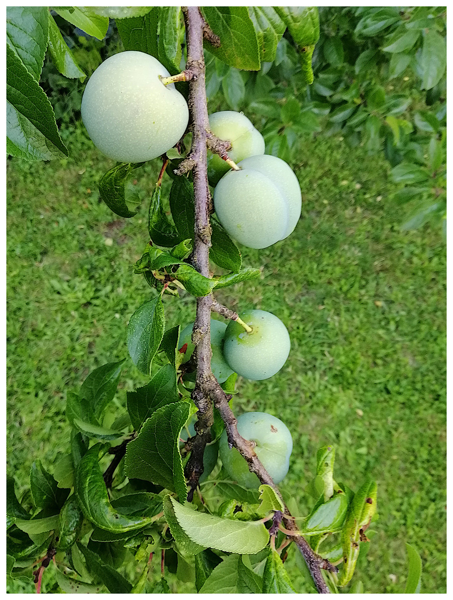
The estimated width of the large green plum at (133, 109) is 42 mm.
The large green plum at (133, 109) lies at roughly 255 mm from the camera.
